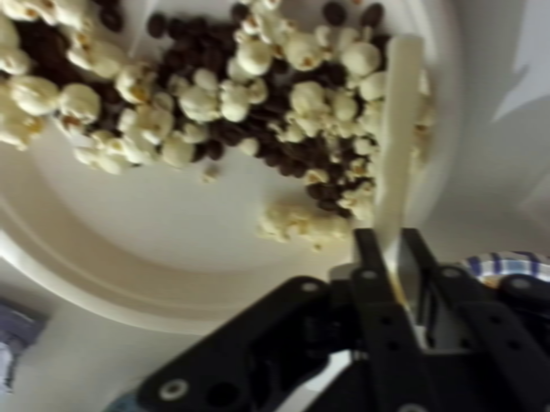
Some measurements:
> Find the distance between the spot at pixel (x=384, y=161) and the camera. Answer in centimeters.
15 centimetres, roughly.
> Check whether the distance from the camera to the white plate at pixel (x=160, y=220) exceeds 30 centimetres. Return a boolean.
False
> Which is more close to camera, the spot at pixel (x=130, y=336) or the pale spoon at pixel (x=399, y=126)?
The pale spoon at pixel (x=399, y=126), it seems.
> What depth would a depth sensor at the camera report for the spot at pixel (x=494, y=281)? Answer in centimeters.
21 centimetres.
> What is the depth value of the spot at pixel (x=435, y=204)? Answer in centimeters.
Its depth is about 22 centimetres.
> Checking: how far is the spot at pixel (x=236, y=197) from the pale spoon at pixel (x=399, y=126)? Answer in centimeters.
10 centimetres or so.
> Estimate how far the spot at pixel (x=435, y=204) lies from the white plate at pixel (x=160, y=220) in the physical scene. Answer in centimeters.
15 centimetres
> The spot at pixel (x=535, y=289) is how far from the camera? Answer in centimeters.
Depth: 11 centimetres.
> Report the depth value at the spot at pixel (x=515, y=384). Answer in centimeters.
Estimated at 7 centimetres.
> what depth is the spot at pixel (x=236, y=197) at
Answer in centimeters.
Its depth is about 22 centimetres.
